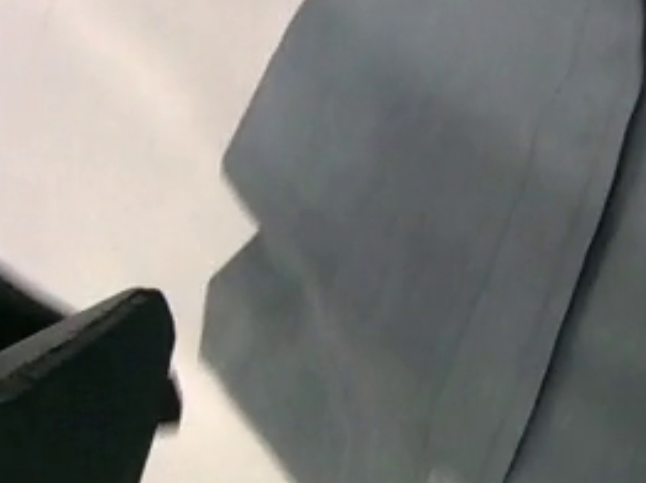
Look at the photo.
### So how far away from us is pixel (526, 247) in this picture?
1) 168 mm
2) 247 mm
2

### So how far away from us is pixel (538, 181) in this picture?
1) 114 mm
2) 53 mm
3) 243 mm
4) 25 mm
3

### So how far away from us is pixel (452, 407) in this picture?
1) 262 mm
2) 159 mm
1

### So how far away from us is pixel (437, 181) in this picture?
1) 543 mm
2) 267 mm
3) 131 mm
2

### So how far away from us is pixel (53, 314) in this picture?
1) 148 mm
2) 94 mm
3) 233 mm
3

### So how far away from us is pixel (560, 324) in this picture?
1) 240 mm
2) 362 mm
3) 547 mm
1

